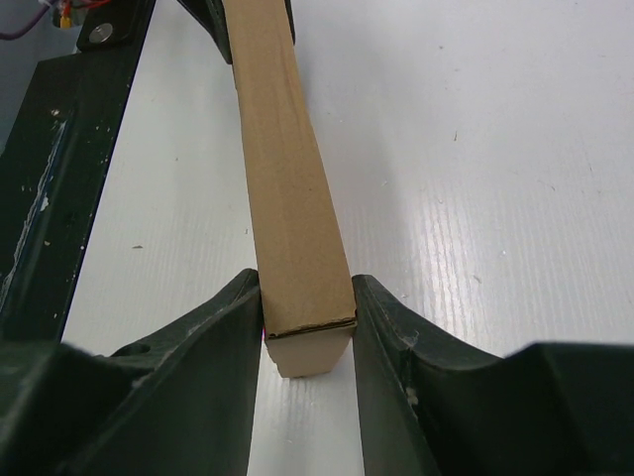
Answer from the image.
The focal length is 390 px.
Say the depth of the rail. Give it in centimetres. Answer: roughly 37.8 centimeters
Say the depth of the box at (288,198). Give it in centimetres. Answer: roughly 14.1 centimeters
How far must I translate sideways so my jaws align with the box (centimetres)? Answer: left 0.7 centimeters
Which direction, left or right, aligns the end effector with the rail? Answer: left
